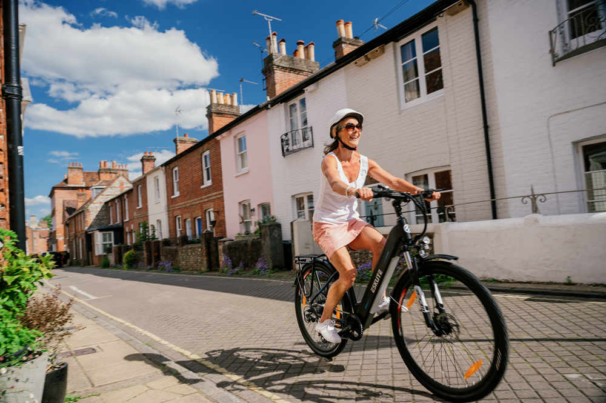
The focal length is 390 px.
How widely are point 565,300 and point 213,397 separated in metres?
5.03

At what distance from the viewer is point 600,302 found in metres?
5.25

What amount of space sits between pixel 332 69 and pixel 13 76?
10.4 metres

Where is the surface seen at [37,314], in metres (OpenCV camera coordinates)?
(-2.39, 1.02, 3.51)

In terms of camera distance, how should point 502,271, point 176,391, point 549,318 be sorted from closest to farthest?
1. point 176,391
2. point 549,318
3. point 502,271

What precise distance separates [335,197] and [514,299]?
4070 millimetres

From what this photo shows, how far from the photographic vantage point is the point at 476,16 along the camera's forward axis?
8.84 metres

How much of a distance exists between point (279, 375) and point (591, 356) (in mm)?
2709

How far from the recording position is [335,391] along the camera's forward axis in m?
3.12

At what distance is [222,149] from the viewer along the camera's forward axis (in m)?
19.8

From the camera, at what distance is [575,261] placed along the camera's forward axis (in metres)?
6.50

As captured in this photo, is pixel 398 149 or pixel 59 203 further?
pixel 59 203

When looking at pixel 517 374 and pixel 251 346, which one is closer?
pixel 517 374

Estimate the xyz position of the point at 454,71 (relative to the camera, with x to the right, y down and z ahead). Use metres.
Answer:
(3.64, -3.13, 9.38)

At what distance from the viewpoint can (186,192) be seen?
2342cm

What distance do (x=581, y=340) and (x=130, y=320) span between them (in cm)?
698

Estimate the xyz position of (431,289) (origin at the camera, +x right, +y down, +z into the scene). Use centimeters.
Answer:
(90, 62, 273)

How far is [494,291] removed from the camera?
6.56 m

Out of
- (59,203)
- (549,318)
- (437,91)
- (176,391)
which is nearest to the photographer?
(176,391)

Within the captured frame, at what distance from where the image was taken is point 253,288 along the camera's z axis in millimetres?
10219

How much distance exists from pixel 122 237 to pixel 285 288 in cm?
3423

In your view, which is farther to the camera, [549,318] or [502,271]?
[502,271]

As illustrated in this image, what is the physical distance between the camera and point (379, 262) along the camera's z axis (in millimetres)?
3119
